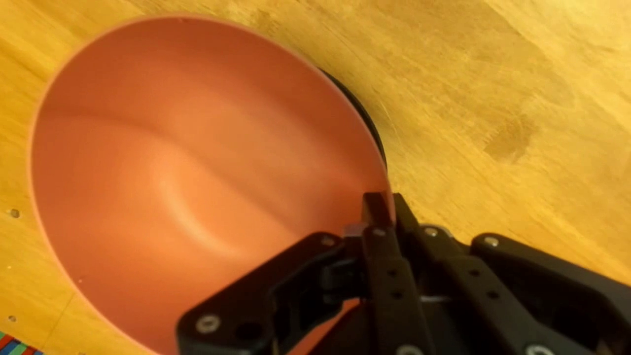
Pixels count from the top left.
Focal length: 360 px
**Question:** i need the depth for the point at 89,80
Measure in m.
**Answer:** It's 0.155 metres away.

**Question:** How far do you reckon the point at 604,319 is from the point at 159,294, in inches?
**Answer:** Just about 7.6 inches.

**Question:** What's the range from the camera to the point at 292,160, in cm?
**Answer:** I'd estimate 20.1 centimetres.

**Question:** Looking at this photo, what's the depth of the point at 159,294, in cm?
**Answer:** It's about 19.7 centimetres away.

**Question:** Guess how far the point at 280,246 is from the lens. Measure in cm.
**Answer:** Somewhere near 21.9 centimetres.

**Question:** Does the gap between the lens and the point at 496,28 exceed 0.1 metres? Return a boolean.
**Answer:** true

